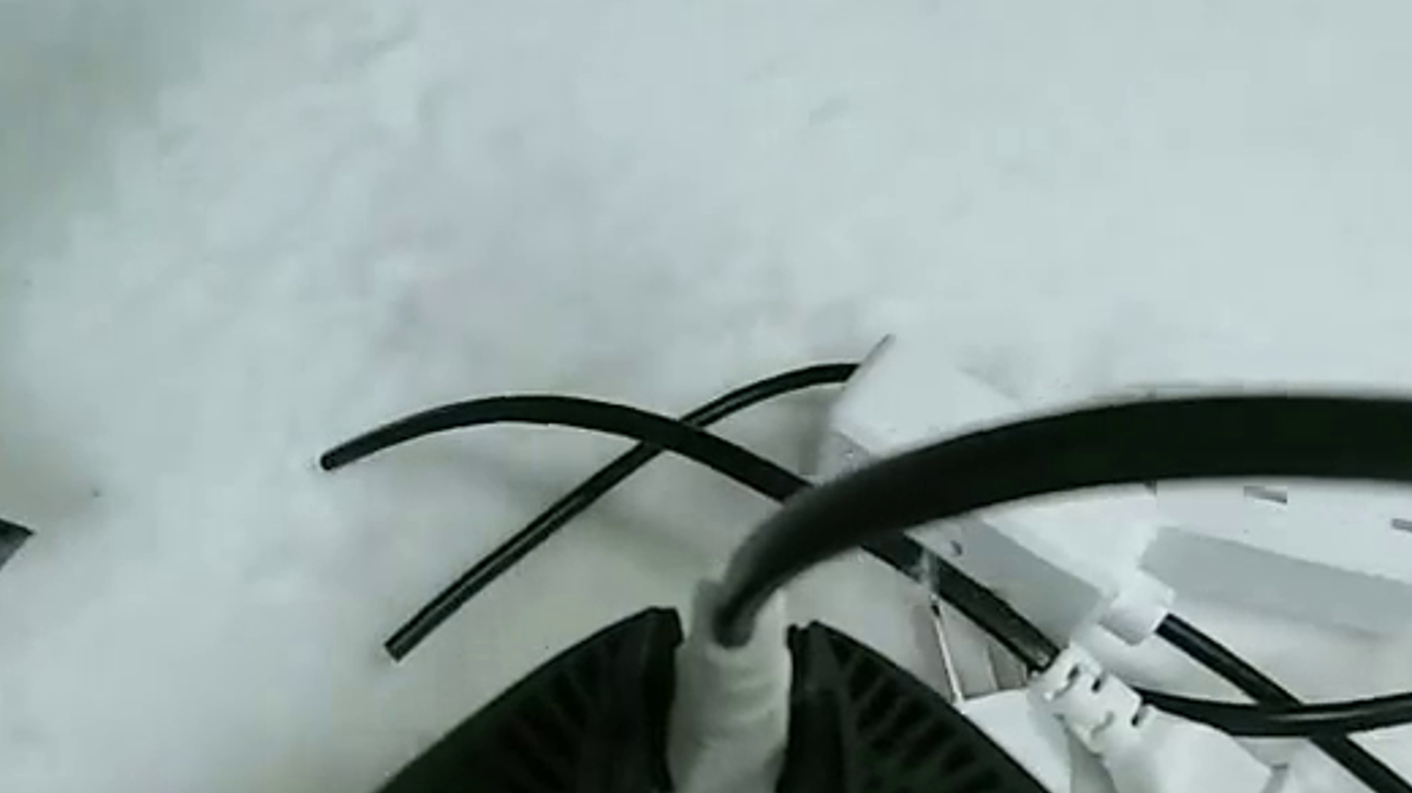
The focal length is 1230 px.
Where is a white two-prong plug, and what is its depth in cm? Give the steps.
Position in the image: (726, 721)
Edge pixels: (670, 719), (784, 740)
Size in pixels = sqrt((784 - 670)^2 + (740 - 719)^2) = 116 px
Real size ≈ 1.2 cm
Depth = focal length * real size / size in pixels = 1230 * 1.2 / 116 = 12.7 cm
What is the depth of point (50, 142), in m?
0.259
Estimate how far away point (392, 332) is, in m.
0.232
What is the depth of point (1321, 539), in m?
0.191
